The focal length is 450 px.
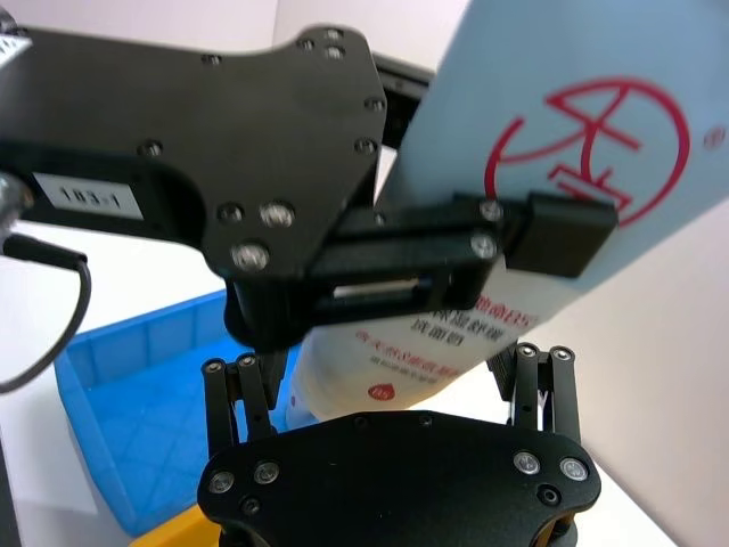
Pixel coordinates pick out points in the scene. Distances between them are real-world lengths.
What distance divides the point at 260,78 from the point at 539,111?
8.2 cm

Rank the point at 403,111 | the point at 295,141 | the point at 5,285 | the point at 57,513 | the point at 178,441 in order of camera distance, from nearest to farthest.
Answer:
1. the point at 295,141
2. the point at 403,111
3. the point at 57,513
4. the point at 178,441
5. the point at 5,285

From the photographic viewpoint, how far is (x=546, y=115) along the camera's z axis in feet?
0.285

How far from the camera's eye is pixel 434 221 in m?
0.109

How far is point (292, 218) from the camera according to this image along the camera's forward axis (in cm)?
10.3

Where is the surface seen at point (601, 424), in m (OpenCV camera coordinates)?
(0.254, 0.164, 0.479)

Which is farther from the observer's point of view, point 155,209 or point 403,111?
point 403,111

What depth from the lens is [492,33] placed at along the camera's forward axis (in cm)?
8.4

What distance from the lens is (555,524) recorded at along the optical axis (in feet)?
0.287

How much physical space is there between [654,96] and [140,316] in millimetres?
437

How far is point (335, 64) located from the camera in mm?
137

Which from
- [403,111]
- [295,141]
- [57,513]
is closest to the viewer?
[295,141]

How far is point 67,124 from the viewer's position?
113 mm

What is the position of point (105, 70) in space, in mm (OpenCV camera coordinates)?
(-75, -58, 127)

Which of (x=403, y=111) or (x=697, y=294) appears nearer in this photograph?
(x=403, y=111)

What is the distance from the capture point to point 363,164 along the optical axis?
0.114 metres

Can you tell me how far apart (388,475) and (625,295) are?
0.411 m

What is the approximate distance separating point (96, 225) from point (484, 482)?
0.109 metres

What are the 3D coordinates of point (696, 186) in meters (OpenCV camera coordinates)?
(0.067, -0.018, 0.091)

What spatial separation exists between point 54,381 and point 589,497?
18.47 inches

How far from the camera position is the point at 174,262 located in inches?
22.16

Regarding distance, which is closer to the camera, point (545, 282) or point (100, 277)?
point (545, 282)

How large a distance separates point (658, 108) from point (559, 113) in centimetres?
1.7
